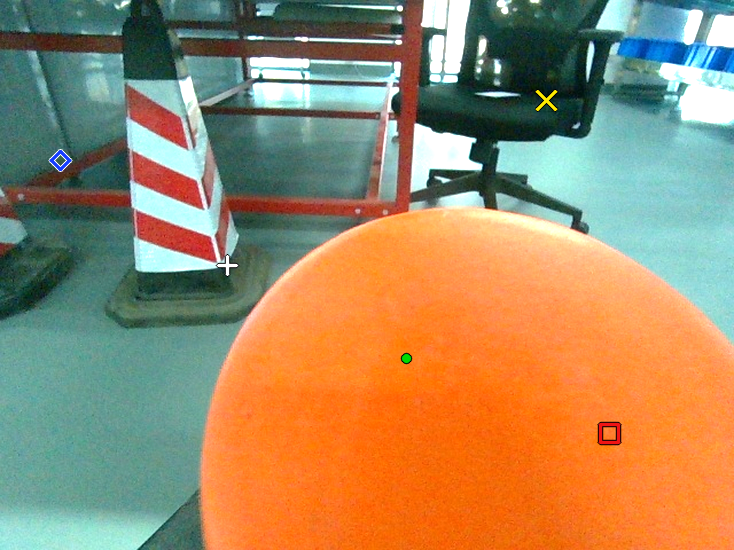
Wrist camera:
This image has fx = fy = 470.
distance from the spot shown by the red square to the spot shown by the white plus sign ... 1147 mm
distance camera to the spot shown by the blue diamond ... 1786 mm
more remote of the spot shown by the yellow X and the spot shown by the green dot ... the spot shown by the yellow X
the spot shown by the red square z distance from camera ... 66 mm
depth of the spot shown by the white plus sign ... 1140 mm
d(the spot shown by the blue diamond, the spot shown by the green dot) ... 2161 mm
